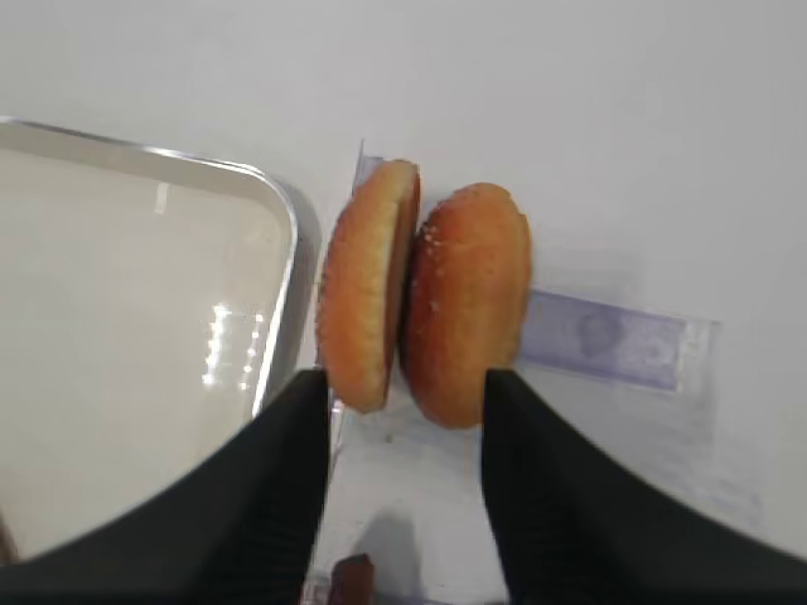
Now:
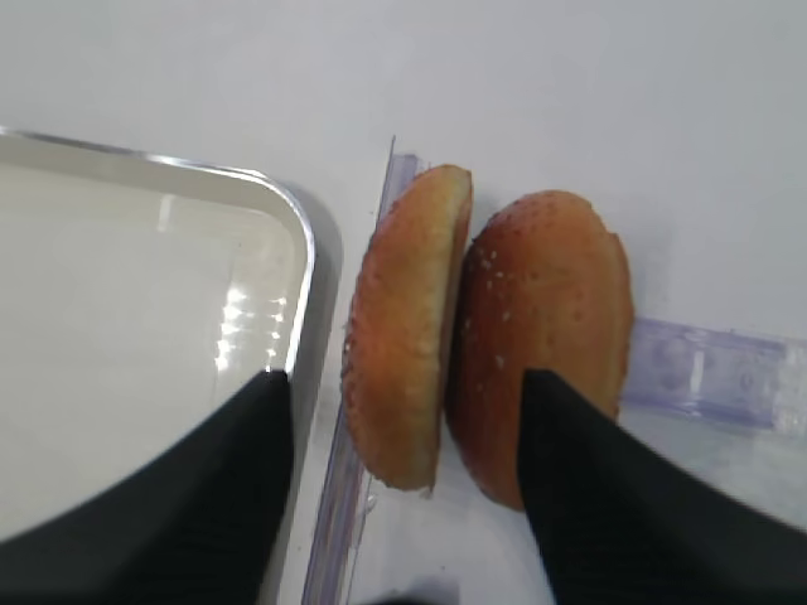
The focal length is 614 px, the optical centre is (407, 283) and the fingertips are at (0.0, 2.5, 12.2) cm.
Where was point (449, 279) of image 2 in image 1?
[395, 239]
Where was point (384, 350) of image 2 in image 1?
[345, 291]
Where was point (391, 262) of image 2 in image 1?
[352, 228]
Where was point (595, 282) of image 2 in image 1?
[504, 247]
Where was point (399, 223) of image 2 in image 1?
[359, 199]
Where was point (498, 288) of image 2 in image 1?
[435, 253]
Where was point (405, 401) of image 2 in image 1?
[360, 327]
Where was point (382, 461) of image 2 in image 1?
[342, 375]
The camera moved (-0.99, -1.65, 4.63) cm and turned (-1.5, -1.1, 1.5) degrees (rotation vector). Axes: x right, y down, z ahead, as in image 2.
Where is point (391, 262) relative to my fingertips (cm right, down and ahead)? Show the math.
Match in image 1: (352, 228)
Lens distortion: small
Corrected for the turn = (352, 228) rotated by (1.5, 1.1, -1.5) degrees = (362, 213)
Parallax in y = 213 - 262 = -49 px
Pixels from centre = 213 - 283 = -70 px
Depth = (focal length * move down - pixels from centre * move ahead) / parallax = (614 * (-1.65) - (-70) * 4.63) / (-49) = (-1013.1 - (-324.1)) / (-49) = -689 / (-49) = 14.1 cm
Right of the camera = (x - centre x) * depth / focal length = (391 - 407) * 14.1 / 614 = -0.4 cm
Down from the camera = (y - centre y) * depth / focal length = (262 - 283) * 14.1 / 614 = -0.5 cm
Offset = (right, down, depth) - fingertips = (-0.4, -0.5, 14.1) - (0.0, 2.5, 12.2) = (-0.4, -3.0, 1.9) cm
Between the fingers? no
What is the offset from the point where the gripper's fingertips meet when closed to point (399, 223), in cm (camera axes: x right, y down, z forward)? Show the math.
Match in image 1: (359, 199)
Lens distortion: small
Corrected for the turn = (359, 199) rotated by (1.5, 1.1, -1.5) degrees = (368, 184)
Parallax in y = 184 - 223 = -39 px
Pixels from centre = 184 - 283 = -99 px
Depth = (focal length * move down - pixels from centre * move ahead) / parallax = (614 * (-1.65) - (-99) * 4.63) / (-39) = (-1013.1 - (-458.37)) / (-39) = -554.73 / (-39) = 14.2 cm
Right of the camera = (x - centre x) * depth / focal length = (399 - 407) * 14.2 / 614 = -0.2 cm
Down from the camera = (y - centre y) * depth / focal length = (223 - 283) * 14.2 / 614 = -1.4 cm
Offset = (right, down, depth) - fingertips = (-0.2, -1.4, 14.2) - (0.0, 2.5, 12.2) = (-0.2, -3.9, 2.0) cm
Between the fingers? no
